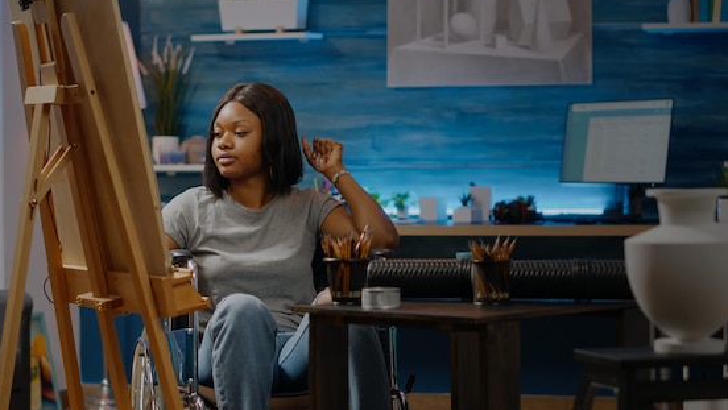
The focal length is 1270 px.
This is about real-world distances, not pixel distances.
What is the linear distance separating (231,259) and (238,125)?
1.19ft

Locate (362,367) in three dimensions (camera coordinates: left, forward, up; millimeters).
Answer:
(5, 3060, -391)

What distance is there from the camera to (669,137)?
16.0ft

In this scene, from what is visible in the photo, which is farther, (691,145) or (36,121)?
(691,145)

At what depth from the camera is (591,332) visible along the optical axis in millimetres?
5250

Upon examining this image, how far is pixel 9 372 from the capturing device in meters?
2.70

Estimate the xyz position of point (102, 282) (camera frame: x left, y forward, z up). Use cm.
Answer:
(57, 276, -17)

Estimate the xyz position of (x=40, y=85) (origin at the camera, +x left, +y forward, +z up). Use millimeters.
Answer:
(716, 2803, 265)

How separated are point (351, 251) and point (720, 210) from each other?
250 centimetres

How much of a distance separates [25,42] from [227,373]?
0.88 meters

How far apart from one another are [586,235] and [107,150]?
257cm

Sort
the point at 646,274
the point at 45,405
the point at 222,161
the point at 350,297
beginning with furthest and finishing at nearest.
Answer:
the point at 45,405 → the point at 222,161 → the point at 350,297 → the point at 646,274

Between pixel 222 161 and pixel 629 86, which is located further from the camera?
pixel 629 86

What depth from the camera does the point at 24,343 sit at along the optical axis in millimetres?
4190

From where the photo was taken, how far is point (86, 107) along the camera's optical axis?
2.65 m

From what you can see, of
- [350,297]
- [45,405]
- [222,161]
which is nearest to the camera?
[350,297]

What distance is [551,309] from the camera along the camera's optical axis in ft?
8.19

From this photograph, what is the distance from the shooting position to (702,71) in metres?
5.18

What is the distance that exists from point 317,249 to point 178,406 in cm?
98

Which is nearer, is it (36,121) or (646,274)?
(646,274)

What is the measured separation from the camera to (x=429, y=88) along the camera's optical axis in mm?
5421

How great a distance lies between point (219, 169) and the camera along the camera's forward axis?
11.3 feet

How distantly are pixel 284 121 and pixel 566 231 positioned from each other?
160 cm
